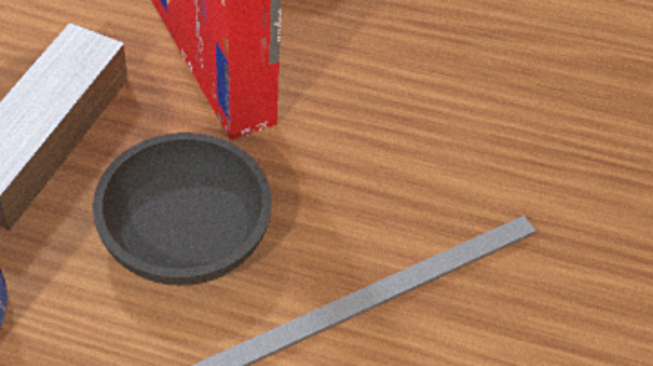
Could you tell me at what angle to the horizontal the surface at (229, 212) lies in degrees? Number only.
0

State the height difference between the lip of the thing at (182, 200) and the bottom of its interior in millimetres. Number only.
15

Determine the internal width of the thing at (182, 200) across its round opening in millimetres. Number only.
66

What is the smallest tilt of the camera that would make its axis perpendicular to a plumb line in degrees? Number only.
53

